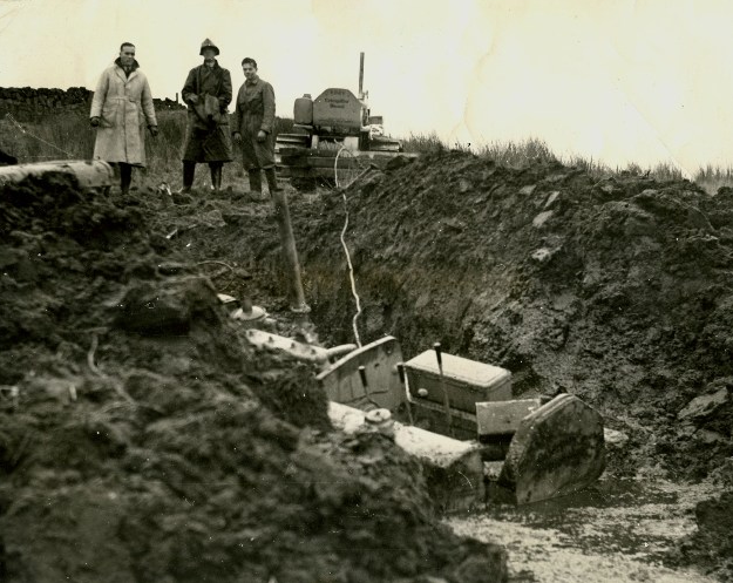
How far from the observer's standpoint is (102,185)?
4794 millimetres

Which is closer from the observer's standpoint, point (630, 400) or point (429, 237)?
point (630, 400)

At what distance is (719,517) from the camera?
4.59 metres

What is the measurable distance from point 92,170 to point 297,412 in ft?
6.69

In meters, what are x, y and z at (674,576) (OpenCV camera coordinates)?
(1.45, 1.34, 4.17)

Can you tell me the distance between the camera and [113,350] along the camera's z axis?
11.1 ft

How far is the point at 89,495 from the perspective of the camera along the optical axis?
8.83 ft

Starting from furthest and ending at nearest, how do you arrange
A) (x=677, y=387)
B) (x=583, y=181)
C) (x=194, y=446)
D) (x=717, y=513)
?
(x=583, y=181)
(x=677, y=387)
(x=717, y=513)
(x=194, y=446)

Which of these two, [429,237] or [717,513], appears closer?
[717,513]

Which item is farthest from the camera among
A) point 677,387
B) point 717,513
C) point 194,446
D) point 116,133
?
point 116,133

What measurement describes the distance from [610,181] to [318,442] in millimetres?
5325

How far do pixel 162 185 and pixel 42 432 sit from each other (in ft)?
27.9

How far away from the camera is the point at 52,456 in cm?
279

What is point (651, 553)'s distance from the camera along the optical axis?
14.6 ft

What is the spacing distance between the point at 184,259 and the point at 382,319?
422 centimetres

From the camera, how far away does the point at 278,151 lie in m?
14.5

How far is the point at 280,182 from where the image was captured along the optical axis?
47.0 feet

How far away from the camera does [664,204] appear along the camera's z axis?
7018mm

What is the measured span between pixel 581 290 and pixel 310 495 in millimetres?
4526

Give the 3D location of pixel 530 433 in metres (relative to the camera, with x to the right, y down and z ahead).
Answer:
(0.90, 0.78, 4.90)

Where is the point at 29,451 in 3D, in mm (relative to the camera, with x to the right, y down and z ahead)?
(-1066, 505, 2815)

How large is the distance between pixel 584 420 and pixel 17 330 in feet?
10.5

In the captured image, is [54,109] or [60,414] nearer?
[60,414]
